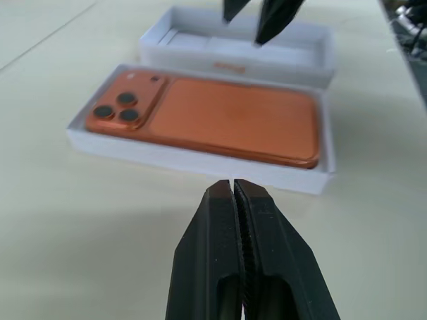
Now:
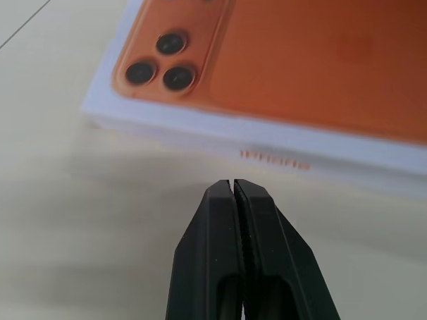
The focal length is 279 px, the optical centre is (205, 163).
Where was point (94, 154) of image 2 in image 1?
[61, 157]
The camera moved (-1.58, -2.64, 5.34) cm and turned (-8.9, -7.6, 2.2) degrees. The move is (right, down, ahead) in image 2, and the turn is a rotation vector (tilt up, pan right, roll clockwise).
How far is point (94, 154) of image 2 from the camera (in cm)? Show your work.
In image 1: (61, 157)
Lens distortion: small
Without the rotation = (61, 157) rotated by (8.9, 7.6, -2.2) degrees = (103, 119)
Shift in y = 119 - 154 = -35 px
Pixels from centre = 119 - 163 = -44 px
Depth = (focal length × move down - pixels from centre × move ahead) / shift = (279 × (-2.64) - (-44) × 5.34) / (-35) = (-736.56 - (-234.96)) / (-35) = -501.6 / (-35) = 14.3 cm
